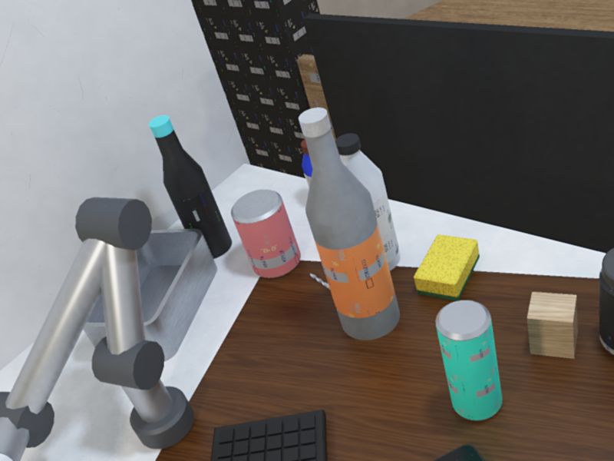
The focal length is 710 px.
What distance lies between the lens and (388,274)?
0.852 m

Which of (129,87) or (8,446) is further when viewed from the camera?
(129,87)

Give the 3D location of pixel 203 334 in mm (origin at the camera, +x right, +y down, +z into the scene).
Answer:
(-140, 141, 965)

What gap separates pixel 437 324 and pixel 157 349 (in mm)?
308

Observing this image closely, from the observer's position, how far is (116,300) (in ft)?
2.461

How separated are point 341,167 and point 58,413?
495mm

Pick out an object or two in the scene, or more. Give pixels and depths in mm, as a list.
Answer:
- sponge [447,266]: 901 mm
- block [552,324]: 761 mm
- bottle [189,189]: 1015 mm

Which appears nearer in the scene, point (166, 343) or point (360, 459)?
point (360, 459)

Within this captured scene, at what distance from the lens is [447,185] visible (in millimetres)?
1386

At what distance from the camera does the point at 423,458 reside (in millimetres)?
735

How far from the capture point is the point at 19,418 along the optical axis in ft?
2.528

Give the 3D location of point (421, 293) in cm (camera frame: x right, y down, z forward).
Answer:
(14.8, 8.2, 91.7)

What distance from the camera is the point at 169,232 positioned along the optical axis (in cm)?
105.4

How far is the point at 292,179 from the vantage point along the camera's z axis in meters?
1.209

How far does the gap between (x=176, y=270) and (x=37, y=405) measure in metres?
0.343

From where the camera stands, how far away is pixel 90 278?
2.452 ft

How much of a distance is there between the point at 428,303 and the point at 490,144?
459 mm

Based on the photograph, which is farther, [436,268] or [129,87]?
[129,87]
